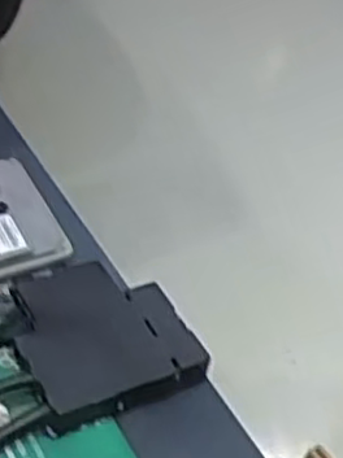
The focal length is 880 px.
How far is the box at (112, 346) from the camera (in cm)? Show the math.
Edge pixels: (24, 363), (175, 308)
Actual size ≈ 14.2 cm
Apparent size = √((175 - 24)² + (363 - 308)²) = 161 px
Depth = focal length · actual size / apparent size = 880 · 14.2 / 161 = 77.6 cm
